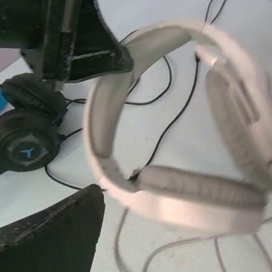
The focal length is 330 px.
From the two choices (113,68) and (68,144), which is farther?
(68,144)

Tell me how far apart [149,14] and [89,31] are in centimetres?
46.9

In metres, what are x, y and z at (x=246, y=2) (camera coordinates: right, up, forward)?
(0.227, 0.278, 0.654)

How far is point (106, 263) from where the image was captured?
17.69 inches

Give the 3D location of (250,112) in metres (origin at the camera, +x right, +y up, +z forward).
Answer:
(0.085, 0.018, 0.231)

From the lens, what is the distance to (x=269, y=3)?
0.635 m

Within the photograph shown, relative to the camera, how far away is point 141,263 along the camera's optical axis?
17.13 inches

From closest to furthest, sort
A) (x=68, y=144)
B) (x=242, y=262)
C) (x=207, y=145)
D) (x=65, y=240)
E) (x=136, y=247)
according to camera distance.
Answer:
(x=65, y=240), (x=242, y=262), (x=136, y=247), (x=207, y=145), (x=68, y=144)

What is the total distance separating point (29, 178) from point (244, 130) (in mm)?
418

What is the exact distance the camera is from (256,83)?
9.13 inches

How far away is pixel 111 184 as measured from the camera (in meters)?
0.293

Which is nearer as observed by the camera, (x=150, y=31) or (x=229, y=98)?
(x=229, y=98)

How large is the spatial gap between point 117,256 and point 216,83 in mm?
300

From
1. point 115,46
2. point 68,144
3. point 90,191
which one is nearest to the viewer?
point 90,191

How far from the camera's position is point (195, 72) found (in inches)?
23.18

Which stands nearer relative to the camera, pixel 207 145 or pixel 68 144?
pixel 207 145

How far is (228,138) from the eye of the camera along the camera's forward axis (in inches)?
9.87

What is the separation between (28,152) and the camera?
1.699 feet

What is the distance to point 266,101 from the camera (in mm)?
227

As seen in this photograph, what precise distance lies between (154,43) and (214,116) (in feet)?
0.339

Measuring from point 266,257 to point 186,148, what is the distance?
0.201 metres

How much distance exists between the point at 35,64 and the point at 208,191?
0.538 feet

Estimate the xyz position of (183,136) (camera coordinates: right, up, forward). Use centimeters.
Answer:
(7.7, -0.1, 52.2)
